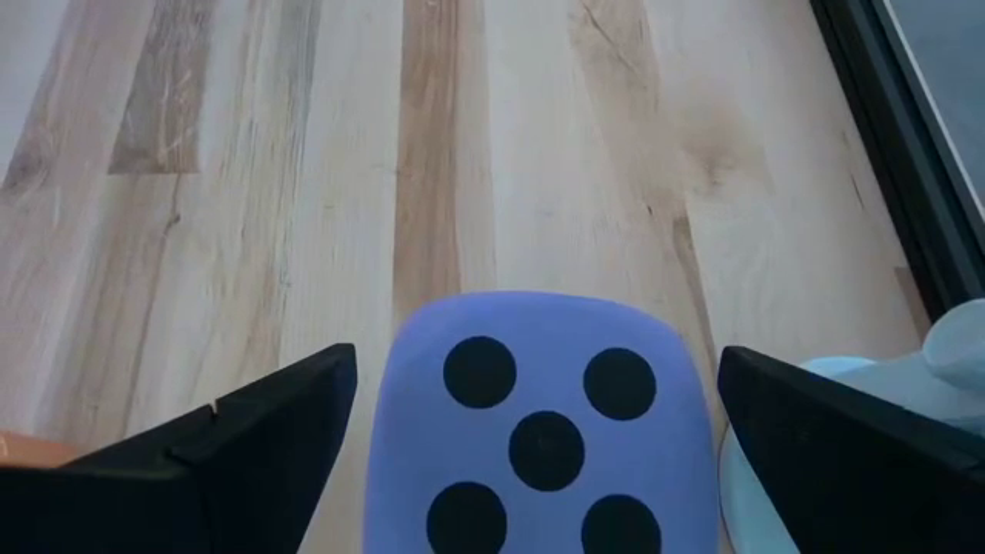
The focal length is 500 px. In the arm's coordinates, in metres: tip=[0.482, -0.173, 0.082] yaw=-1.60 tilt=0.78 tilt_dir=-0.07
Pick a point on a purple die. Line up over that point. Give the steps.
Purple die: pixel (542, 453)
Where the gripper would land: (537, 373)
Error right in the picture ≈ 0.002 m
Error up in the picture ≈ -0.018 m
Picture right, in the arm's axes = (cos(yaw), sin(yaw)) = (cos(-1.60), sin(-1.60)) = (-0.029, -1.000)
Picture up, in the arm's axes = (-sin(yaw), cos(yaw)) = (1.000, -0.029)
Move = error right · picture right + error up · picture up = 0.002 · (-0.029, -1.000) + (-0.018) · (1.000, -0.029) = (-0.018, -0.001) m
Target = tip + move = (0.482, -0.173) + (-0.018, -0.001) = (0.464, -0.174) m
Length of the move = √((-0.018)² + (-0.001)²) = 0.018 m
Lined up before the move (within 0.02 m)? 0.018 < 0.02, so yes
